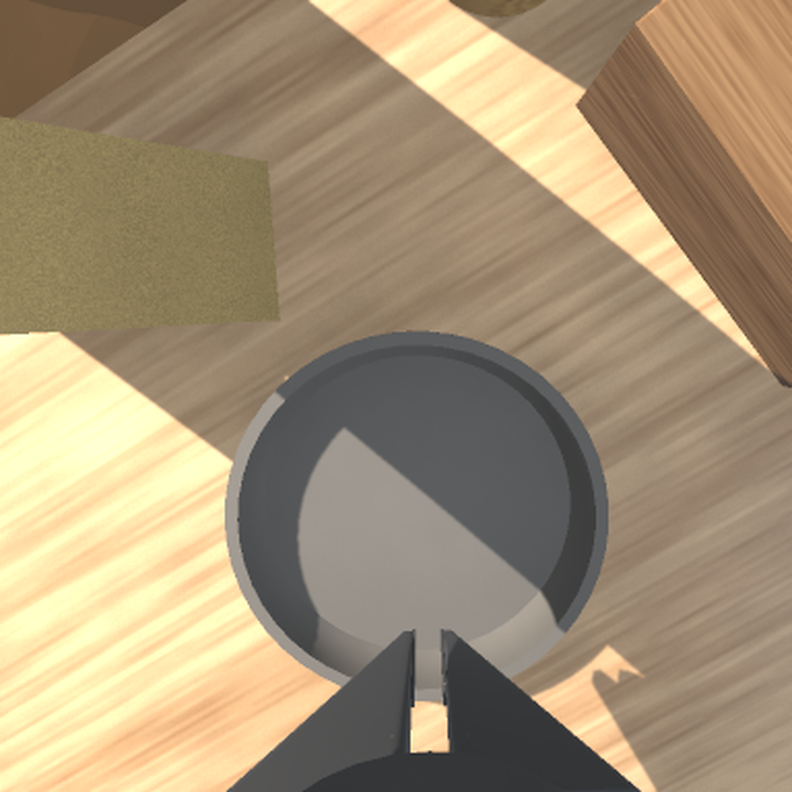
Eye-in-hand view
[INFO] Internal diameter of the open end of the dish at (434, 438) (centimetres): 11.7 centimetres
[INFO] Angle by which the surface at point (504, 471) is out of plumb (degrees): 90 deg
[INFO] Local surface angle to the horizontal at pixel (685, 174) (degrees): 90 deg
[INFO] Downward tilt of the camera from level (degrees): 81 deg
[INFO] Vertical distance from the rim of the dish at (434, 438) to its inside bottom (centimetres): 1.7 centimetres
